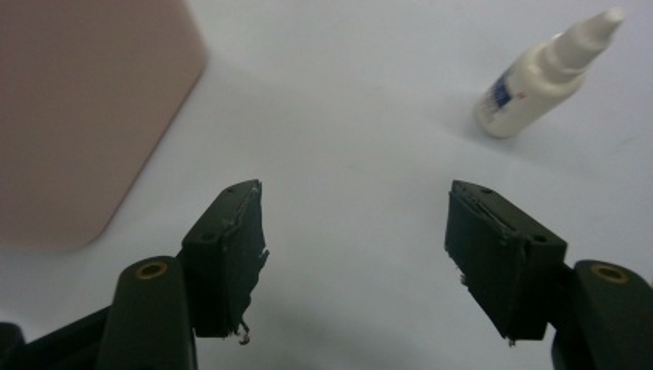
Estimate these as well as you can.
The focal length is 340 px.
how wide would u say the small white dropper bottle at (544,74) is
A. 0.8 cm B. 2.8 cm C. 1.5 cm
B
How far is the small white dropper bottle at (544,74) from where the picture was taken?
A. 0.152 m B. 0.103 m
A
